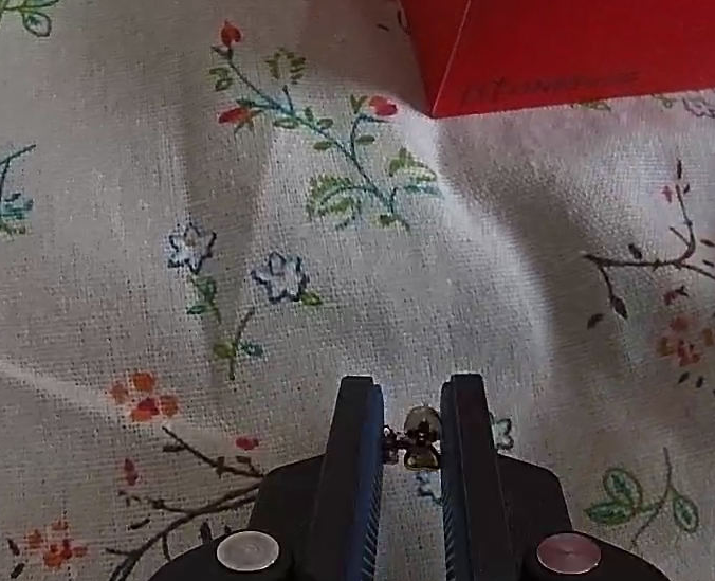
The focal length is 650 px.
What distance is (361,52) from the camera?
16.1cm

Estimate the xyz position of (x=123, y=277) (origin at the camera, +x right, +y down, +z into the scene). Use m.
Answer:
(-0.043, -0.002, 0.138)

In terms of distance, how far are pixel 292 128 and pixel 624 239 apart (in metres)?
0.07

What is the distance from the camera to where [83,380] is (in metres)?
0.13

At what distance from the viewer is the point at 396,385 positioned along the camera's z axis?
0.456 ft

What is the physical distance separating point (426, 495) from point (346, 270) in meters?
0.04

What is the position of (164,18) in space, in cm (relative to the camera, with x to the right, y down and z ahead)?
(-4.2, -5.6, 15.4)

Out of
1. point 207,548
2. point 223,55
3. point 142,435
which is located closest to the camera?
point 207,548

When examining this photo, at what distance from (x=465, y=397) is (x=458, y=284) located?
3.8 cm

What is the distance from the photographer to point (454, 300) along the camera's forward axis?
0.479 feet

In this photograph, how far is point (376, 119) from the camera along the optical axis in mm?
156

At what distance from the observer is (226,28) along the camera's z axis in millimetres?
154

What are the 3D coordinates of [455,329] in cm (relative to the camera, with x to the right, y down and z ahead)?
(1.8, 0.7, 14.4)

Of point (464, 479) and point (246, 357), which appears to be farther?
point (246, 357)

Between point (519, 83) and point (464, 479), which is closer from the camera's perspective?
point (464, 479)

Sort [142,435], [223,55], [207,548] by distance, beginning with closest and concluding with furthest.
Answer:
[207,548]
[142,435]
[223,55]

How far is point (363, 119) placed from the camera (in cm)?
15.5

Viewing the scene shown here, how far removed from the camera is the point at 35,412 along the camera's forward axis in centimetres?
13.0

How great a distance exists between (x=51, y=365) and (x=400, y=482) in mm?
65

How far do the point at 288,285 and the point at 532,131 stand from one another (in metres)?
0.06

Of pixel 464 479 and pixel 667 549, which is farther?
pixel 667 549

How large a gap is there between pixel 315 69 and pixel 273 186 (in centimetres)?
2.9

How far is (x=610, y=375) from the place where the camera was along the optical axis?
14.5 cm
